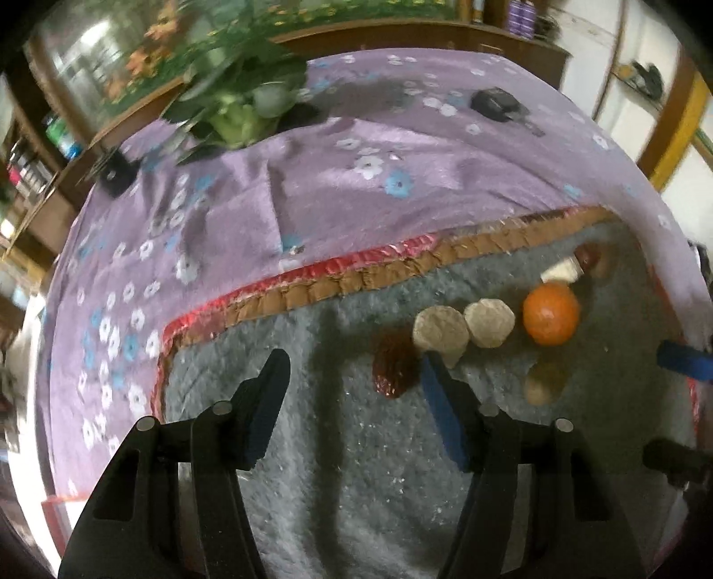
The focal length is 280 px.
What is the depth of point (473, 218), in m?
0.163
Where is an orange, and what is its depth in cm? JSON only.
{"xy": [551, 314], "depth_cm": 10.8}
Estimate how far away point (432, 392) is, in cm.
9.9
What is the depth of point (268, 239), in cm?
18.2
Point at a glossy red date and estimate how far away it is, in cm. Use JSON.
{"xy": [395, 370], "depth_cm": 12.1}
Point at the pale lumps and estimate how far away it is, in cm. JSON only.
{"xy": [441, 332], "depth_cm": 12.2}
